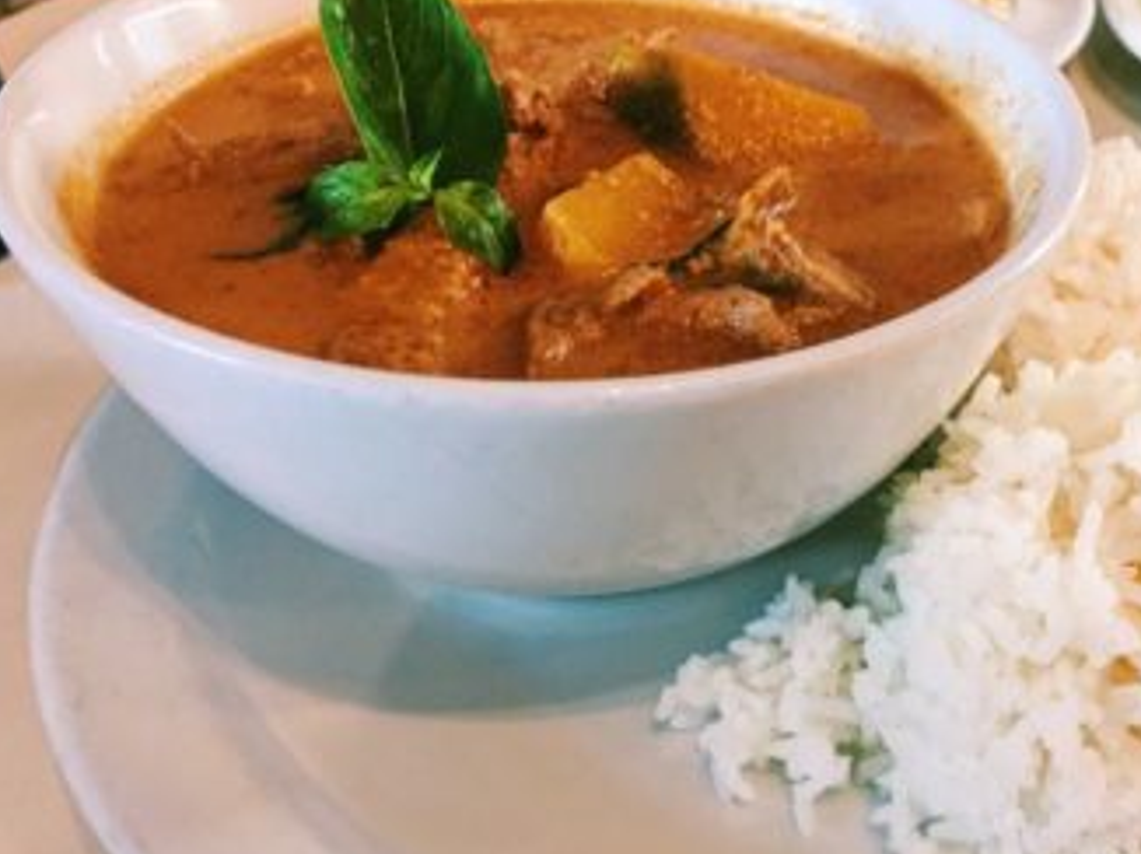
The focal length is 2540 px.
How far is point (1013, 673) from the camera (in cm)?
34.6
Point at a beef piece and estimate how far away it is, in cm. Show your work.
Position in the image: (652, 327)
Edge pixels: (530, 334), (789, 323)
Span in pixels = √((789 − 530)² + (334 − 323)²) = 259 px
Physical span ≈ 3.8 cm
Depth = focal length × physical span ÷ span in pixels = 2540 × 3.8 ÷ 259 = 37.3 cm
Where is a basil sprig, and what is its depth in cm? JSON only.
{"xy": [411, 106], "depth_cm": 39.1}
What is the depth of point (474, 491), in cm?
34.0
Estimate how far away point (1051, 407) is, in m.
0.378
